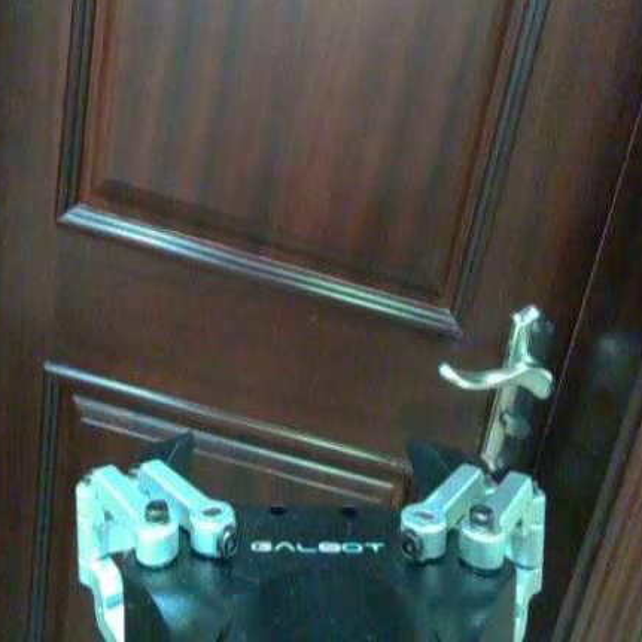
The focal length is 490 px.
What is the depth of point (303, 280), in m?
0.529
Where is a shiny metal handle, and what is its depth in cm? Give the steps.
Location: (525, 374)
Opposite edges: (439, 369), (553, 383)
Size in the image = √((553 − 439)² + (383 − 369)²) = 115 px
Real size ≈ 11.7 cm
Depth = focal length × real size / size in the image = 490 × 11.7 / 115 = 49.9 cm
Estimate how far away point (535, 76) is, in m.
0.483
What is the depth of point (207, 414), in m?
0.563
